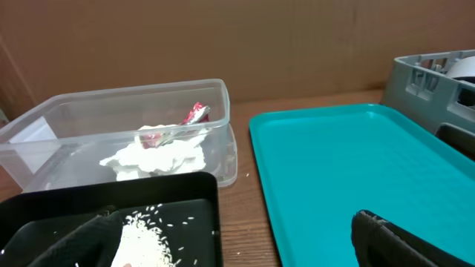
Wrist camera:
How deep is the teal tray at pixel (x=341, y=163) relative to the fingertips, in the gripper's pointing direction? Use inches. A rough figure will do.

Approximately 10 in.

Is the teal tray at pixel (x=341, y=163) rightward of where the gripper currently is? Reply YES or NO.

YES

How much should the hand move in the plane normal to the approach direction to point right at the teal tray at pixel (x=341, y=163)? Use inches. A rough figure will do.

Right: 6 in / down: 5 in.

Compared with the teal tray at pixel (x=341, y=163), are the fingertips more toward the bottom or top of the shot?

Bottom.

